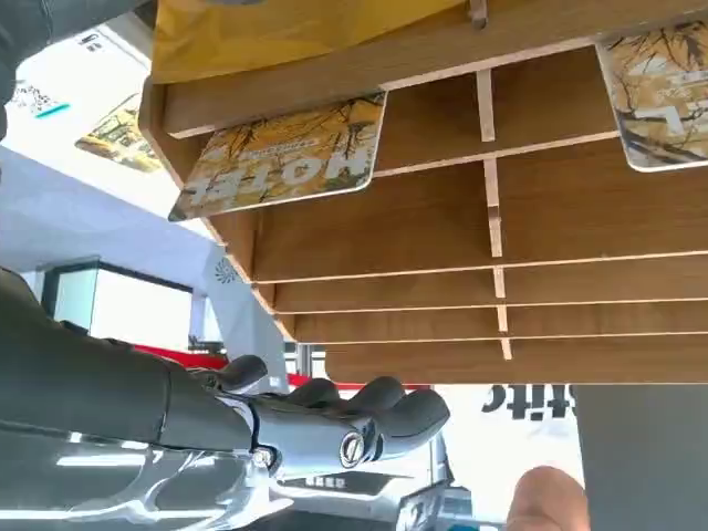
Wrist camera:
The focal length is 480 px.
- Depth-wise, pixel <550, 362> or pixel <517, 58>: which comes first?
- Pixel <517, 58>
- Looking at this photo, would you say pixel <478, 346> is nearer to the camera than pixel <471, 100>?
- No
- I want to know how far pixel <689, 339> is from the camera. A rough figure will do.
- 216 mm
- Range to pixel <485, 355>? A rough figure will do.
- 239 mm
